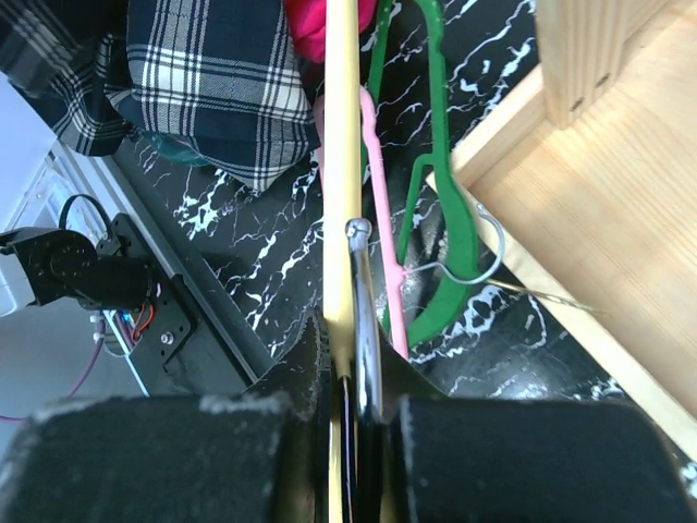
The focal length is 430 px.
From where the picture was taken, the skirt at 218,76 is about 11.5 inches away.
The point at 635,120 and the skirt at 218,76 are 11.4 inches apart.
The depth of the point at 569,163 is 12.2 inches.
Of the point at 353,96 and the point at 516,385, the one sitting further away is the point at 516,385.
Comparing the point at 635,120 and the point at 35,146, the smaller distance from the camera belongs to the point at 635,120.
